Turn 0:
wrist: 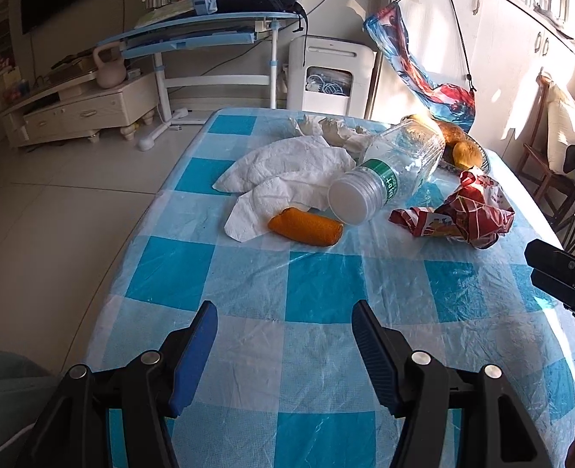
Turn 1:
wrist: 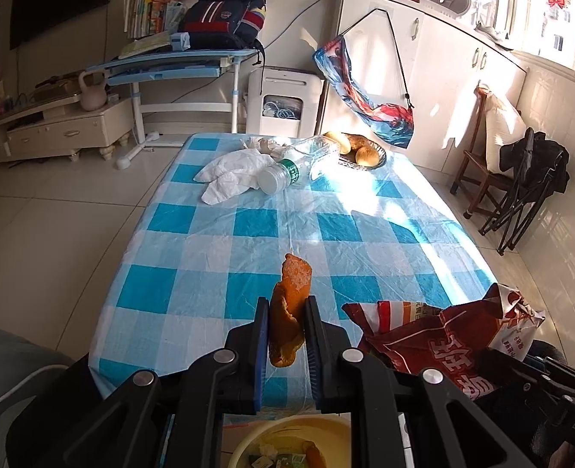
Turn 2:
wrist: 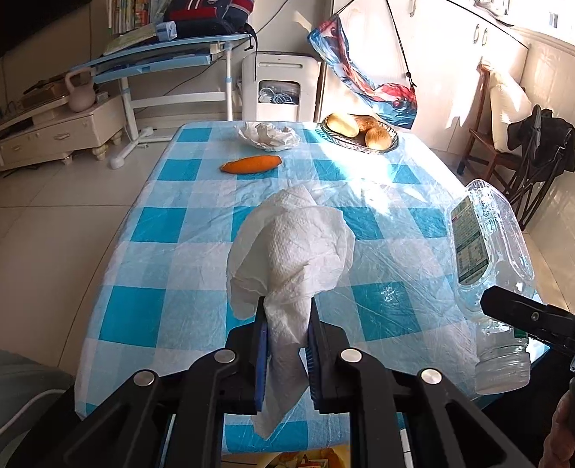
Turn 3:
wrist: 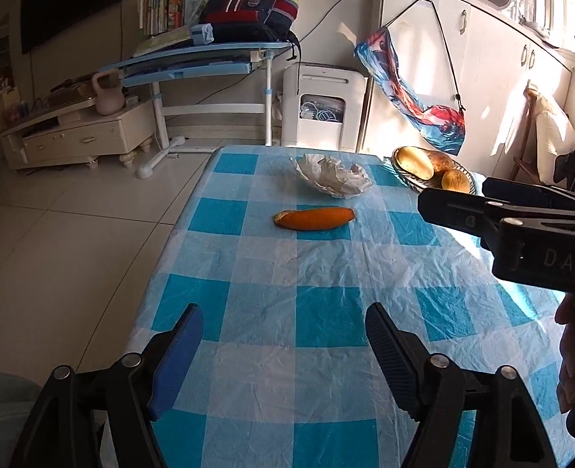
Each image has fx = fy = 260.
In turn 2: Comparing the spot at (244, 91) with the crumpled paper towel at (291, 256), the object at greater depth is the spot at (244, 91).
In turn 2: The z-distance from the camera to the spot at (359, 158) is 39.9cm.
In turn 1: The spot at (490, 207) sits 125.0cm from the camera.
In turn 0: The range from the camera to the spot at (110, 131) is 123.0cm.
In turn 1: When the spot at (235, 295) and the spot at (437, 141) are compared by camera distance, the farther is the spot at (437, 141).
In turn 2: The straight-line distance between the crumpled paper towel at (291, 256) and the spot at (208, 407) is 6.9cm.
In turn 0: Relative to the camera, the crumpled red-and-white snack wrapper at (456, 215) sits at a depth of 16.8cm.
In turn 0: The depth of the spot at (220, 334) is 14.5cm.
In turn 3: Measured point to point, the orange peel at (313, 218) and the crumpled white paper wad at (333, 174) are 6.0cm apart.
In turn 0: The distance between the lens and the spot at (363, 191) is 17.9cm.
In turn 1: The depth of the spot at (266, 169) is 35.0cm.
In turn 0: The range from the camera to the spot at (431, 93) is 86.0cm.
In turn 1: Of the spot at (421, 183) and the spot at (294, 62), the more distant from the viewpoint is the spot at (294, 62).
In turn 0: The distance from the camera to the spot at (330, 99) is 104.1cm.
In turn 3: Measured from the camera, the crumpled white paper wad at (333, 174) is 28.2cm away.
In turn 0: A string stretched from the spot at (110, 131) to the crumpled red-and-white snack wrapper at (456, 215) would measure 168.8cm.
